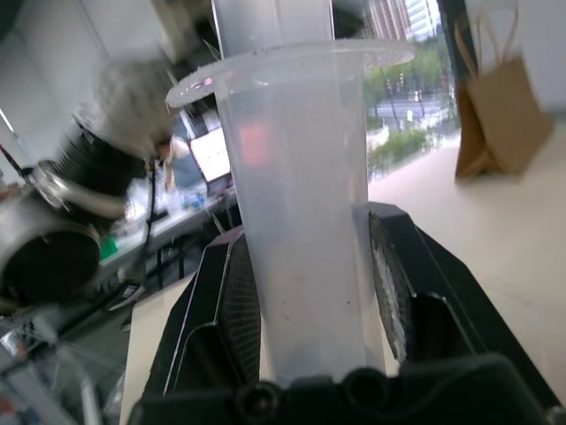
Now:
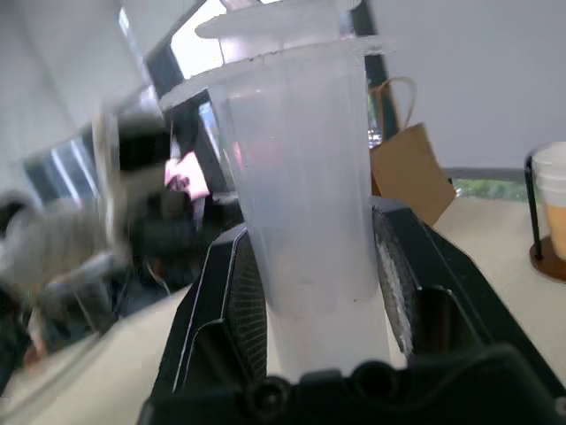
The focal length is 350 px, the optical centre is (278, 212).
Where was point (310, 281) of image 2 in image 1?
moved
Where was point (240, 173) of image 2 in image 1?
moved
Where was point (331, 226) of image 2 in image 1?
moved
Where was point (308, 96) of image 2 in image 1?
moved
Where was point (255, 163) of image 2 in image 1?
moved
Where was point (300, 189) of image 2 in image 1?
moved
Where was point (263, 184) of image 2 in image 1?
moved
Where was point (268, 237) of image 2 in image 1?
moved
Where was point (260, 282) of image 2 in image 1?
on the gripper
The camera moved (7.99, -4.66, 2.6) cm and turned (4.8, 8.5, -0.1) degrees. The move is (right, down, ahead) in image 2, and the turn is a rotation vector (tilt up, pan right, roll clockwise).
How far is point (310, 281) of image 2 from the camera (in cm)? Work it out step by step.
Match in image 1: it moved, so can't triangulate
Depth ≈ 8.9 cm
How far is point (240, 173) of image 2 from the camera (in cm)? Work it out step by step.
Match in image 1: it moved, so can't triangulate
Depth ≈ 8.2 cm
